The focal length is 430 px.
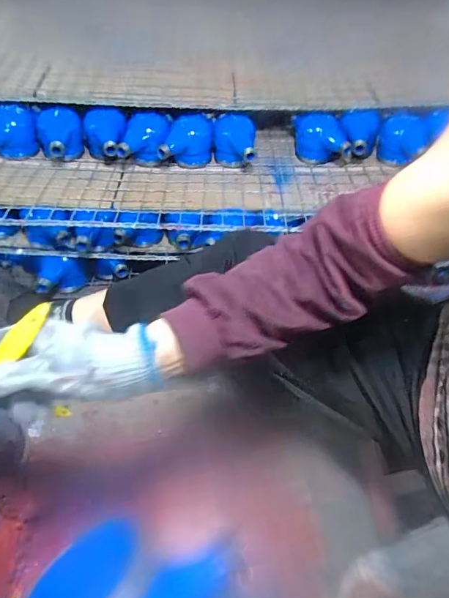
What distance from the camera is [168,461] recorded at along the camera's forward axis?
71.5 centimetres

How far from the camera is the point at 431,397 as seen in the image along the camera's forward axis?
0.46 meters

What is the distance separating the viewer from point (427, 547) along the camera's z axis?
0.39 metres

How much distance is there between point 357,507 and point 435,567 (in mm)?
346

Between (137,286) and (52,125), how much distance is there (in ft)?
1.20

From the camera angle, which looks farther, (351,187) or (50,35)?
(50,35)

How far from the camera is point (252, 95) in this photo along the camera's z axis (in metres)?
0.79

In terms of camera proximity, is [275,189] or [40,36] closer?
[275,189]

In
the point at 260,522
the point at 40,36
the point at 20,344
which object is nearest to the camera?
the point at 20,344

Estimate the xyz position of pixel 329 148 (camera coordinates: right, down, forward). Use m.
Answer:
(0.203, -0.291, 0.805)

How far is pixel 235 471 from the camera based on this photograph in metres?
0.73

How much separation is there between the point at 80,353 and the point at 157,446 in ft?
1.43

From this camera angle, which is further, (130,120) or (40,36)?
(40,36)

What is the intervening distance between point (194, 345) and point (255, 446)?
45.7 centimetres

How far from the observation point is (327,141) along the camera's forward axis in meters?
0.80

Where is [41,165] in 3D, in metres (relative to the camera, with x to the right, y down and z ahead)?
(-0.342, -0.251, 0.784)

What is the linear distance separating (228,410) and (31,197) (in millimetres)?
507

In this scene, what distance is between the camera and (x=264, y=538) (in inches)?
26.12

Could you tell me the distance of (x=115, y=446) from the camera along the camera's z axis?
0.70 metres

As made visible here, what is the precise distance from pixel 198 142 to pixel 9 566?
0.70 meters

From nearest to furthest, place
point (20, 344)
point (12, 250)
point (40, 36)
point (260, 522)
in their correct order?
point (20, 344), point (260, 522), point (12, 250), point (40, 36)

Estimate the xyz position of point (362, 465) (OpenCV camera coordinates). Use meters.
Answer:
(0.235, 0.282, 0.739)

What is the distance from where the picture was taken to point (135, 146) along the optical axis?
2.513 ft
